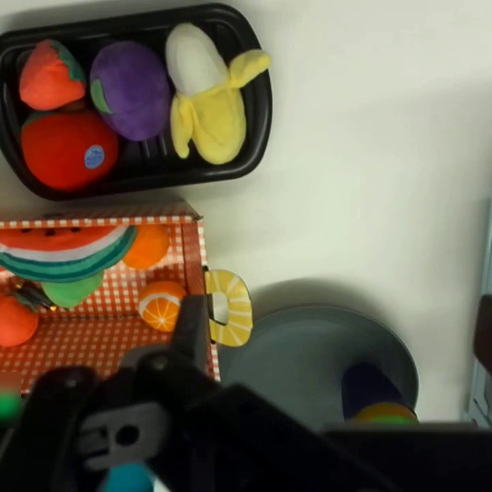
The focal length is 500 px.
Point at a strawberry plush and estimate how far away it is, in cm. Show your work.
Position in the image: (48, 76)
Edge pixels: (35, 45), (61, 107)
Size in the image = √((61 − 35)² + (107 − 45)²) = 67 px
True size ≈ 5.4 cm
Depth = focal length × true size ÷ size in the image = 500 × 5.4 ÷ 67 = 40.3 cm
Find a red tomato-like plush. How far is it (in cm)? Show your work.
Position in the image: (65, 152)
Edge pixels: (22, 155), (119, 146)
Size in the image = √((119 − 22)² + (155 − 146)²) = 97 px
True size ≈ 8.3 cm
Depth = focal length × true size ÷ size in the image = 500 × 8.3 ÷ 97 = 42.8 cm
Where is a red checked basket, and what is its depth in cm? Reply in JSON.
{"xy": [76, 345], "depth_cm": 53.7}
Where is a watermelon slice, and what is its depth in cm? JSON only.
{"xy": [55, 258], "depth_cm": 44.6}
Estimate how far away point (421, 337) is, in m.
0.594
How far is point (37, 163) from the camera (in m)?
0.435
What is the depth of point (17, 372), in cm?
51.2
